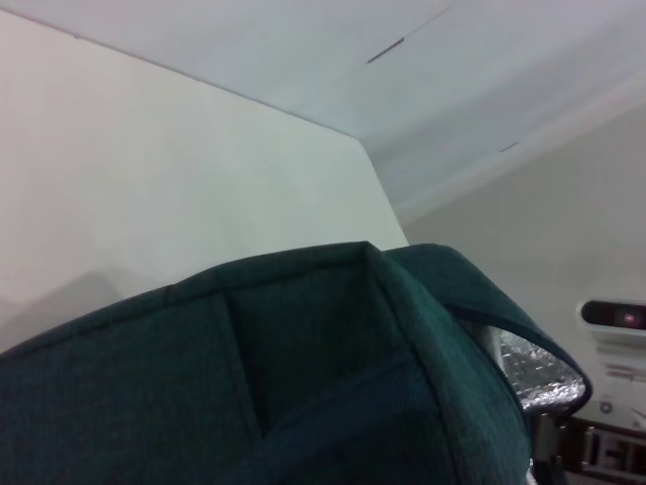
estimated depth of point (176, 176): 45.0 centimetres
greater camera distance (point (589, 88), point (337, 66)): point (589, 88)
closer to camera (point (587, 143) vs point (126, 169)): point (126, 169)
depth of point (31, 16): 38.4 centimetres
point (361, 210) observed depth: 74.6 centimetres
